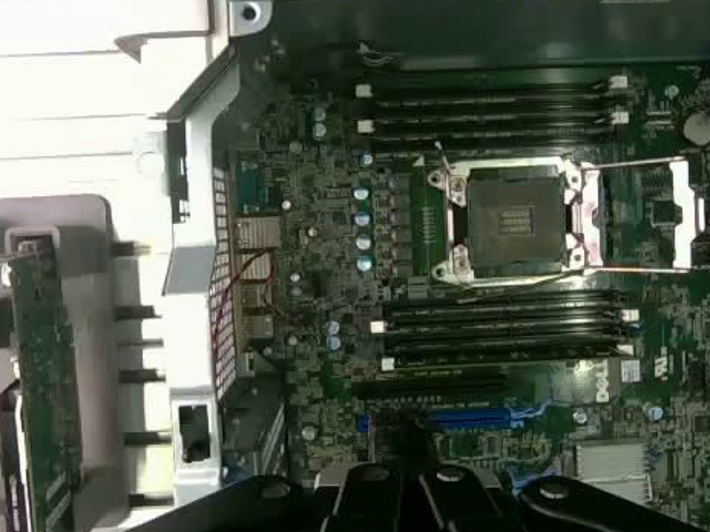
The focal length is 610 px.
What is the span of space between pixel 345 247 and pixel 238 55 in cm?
15.8

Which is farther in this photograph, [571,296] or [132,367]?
[132,367]

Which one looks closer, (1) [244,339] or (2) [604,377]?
(1) [244,339]

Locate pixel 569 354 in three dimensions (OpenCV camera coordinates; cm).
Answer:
(12.7, 5.3, 35.5)

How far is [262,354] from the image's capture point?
355 mm

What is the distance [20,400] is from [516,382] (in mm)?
269

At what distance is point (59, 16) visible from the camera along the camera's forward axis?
14.49 inches

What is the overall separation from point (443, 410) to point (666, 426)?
0.139m

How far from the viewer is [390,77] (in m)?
0.346

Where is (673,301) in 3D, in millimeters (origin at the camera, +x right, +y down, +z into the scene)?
(194, 22, 361)

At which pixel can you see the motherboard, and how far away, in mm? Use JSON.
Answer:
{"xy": [315, 266], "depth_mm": 359}

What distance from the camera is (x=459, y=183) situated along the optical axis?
0.353 meters

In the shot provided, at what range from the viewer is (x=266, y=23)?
0.678 feet

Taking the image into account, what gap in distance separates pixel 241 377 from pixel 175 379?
0.121m

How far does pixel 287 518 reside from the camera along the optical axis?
0.096 metres

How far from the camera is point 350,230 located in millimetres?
357

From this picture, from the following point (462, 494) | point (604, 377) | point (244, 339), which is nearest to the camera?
point (462, 494)

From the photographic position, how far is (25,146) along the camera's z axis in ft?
1.231
